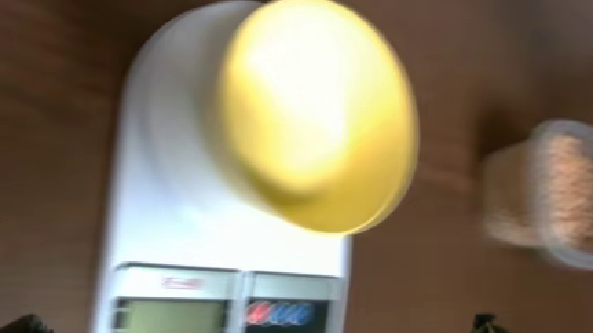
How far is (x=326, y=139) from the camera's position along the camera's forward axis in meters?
0.275

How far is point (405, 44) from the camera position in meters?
0.396

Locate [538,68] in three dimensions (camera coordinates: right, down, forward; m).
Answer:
(0.269, -0.109, 0.522)

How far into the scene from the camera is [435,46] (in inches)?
16.52

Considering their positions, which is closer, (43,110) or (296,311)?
(43,110)

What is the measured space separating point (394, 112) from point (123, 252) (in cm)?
16.5

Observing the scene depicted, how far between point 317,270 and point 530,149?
8.68 inches

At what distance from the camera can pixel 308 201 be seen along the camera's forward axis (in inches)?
10.16

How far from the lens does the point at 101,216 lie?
0.232m

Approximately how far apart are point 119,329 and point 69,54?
0.147m

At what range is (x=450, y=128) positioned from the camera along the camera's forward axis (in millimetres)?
415

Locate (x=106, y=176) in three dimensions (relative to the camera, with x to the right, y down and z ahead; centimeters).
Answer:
(-10.3, 0.6, 23.6)

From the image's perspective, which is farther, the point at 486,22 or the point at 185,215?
the point at 486,22

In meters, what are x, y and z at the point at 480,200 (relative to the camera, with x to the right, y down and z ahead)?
(0.168, 0.031, 0.421)

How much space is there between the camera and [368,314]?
32.9 centimetres

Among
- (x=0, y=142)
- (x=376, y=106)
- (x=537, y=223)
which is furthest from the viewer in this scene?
(x=537, y=223)

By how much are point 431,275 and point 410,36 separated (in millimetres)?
205

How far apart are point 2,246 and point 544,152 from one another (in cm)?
37.5

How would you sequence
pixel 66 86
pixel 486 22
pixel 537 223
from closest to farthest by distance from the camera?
pixel 66 86, pixel 537 223, pixel 486 22

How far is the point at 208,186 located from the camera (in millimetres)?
235

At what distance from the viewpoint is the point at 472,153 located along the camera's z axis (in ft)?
1.408

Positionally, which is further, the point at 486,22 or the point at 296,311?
the point at 486,22

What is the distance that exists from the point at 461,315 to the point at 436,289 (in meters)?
0.039
